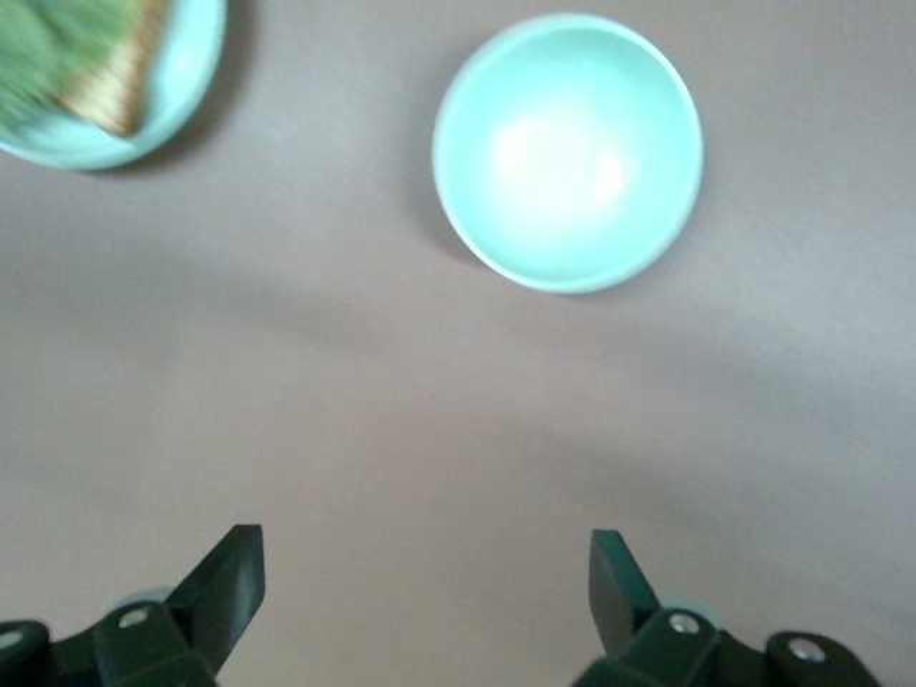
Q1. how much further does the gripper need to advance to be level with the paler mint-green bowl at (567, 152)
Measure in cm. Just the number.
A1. 18

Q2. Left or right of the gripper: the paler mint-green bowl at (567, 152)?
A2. right

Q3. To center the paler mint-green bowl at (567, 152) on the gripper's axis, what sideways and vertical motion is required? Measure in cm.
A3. 7 right; 16 up

